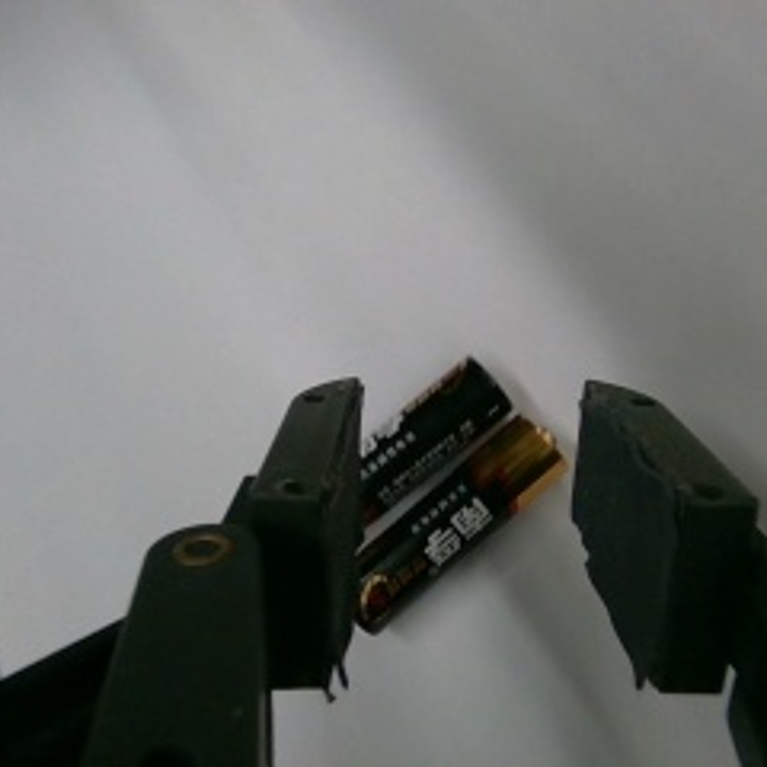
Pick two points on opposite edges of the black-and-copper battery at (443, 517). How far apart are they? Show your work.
True span ≈ 1.2 cm
Opposite edges: (426, 497), (471, 548)
Span in the image = √((471 - 426)² + (548 - 497)²) = 68 px
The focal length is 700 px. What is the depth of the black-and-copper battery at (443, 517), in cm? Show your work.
Distance = focal length × true span / span in the image = 700 × 1.2 / 68 = 12.4 cm
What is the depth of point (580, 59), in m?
0.161
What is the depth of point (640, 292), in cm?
14.4
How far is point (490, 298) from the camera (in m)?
0.150
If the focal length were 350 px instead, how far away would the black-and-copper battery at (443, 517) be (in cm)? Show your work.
Distance = focal length × true span / span in the image = 350 × 1.2 / 68 = 6.2 cm
